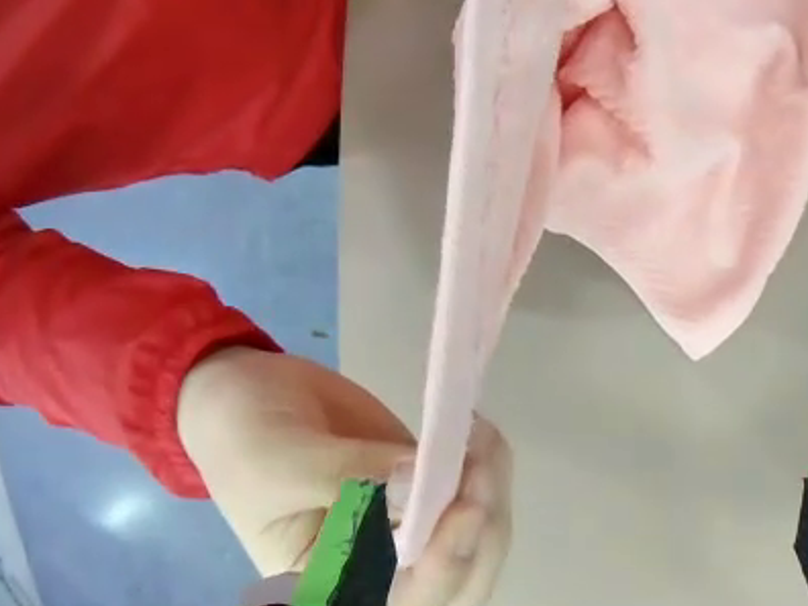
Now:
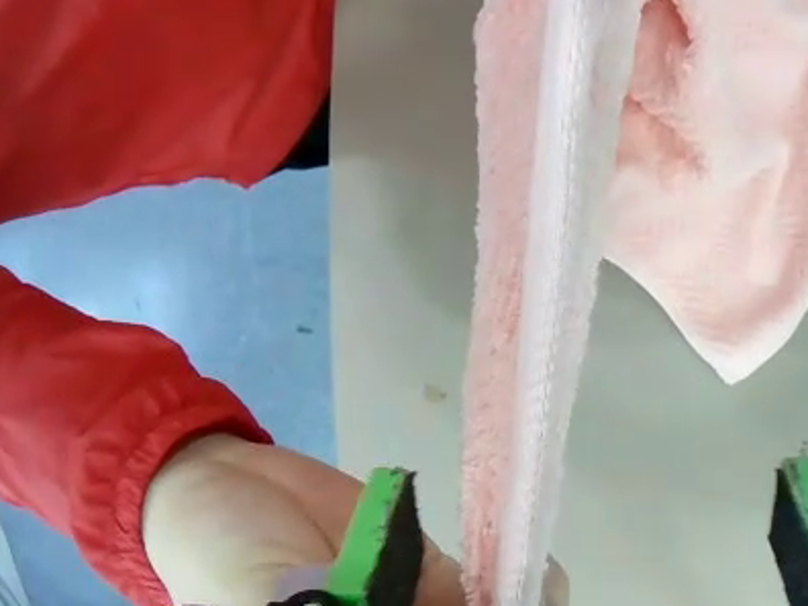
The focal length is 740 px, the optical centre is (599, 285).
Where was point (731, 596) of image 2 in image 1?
[699, 562]
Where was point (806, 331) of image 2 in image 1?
[762, 308]
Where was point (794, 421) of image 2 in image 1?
[753, 392]
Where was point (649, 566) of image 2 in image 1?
[624, 531]
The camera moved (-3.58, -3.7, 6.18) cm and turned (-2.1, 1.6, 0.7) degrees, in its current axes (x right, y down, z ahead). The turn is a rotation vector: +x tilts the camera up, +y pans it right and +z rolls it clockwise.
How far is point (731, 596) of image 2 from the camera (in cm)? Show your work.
Match in image 1: (699, 562)
Lens distortion: too large to triangulate
Depth by eye: about 58.3 cm
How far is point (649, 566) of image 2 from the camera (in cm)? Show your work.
Match in image 1: (624, 531)
Lens distortion: too large to triangulate
Depth by eye: about 59.5 cm
